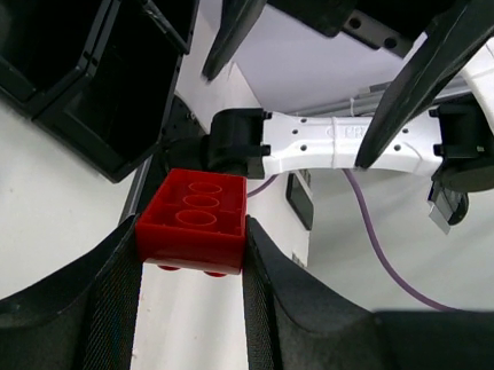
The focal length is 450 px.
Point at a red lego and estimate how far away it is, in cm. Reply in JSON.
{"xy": [191, 227], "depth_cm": 12.9}
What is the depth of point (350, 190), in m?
1.230
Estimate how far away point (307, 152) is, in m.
0.502
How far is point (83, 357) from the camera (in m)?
0.076
